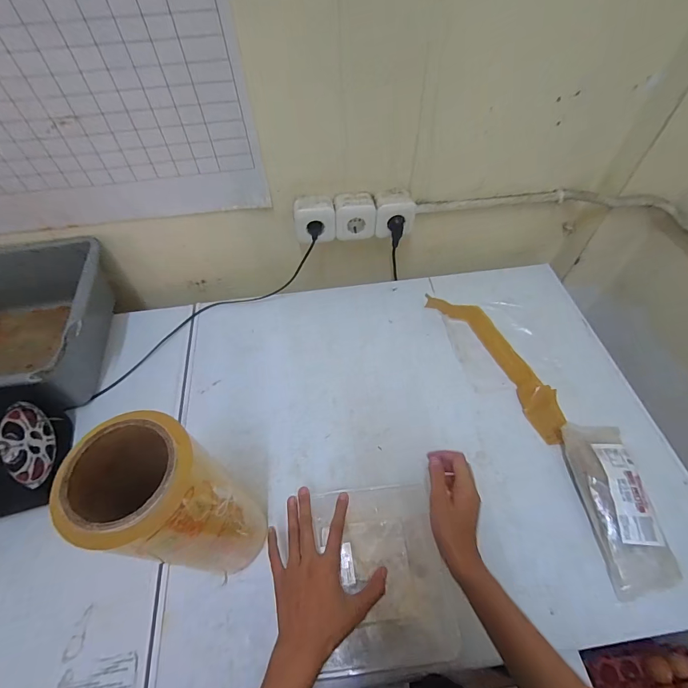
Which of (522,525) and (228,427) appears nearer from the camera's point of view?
(522,525)

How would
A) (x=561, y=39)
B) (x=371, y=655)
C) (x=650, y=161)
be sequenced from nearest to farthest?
(x=371, y=655), (x=561, y=39), (x=650, y=161)

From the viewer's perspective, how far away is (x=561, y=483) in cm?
57.5

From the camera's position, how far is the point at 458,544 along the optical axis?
42.9 cm

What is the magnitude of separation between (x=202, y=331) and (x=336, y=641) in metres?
0.585

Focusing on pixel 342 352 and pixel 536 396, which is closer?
pixel 536 396

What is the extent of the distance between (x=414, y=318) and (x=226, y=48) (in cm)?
54.5

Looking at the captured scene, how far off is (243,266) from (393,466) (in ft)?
1.832

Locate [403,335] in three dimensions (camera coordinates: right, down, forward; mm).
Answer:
(121, -18, 746)

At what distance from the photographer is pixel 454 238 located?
2.972 feet

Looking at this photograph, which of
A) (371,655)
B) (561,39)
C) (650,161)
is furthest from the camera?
(650,161)

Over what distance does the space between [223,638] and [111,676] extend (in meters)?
0.139

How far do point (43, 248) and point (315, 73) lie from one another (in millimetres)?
628

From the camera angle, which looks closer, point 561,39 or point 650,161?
point 561,39

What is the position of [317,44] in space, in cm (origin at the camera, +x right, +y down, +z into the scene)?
(-4.0, -45.2, 55.1)

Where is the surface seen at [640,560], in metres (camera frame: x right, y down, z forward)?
(0.389, 0.283, 0.478)

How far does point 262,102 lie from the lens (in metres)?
0.589

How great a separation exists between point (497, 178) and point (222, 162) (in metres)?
0.551

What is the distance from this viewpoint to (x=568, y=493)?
566 millimetres

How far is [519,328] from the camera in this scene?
29.07 inches

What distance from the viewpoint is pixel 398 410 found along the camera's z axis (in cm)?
64.6

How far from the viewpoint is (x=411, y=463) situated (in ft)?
1.964

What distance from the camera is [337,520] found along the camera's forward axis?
0.477 meters
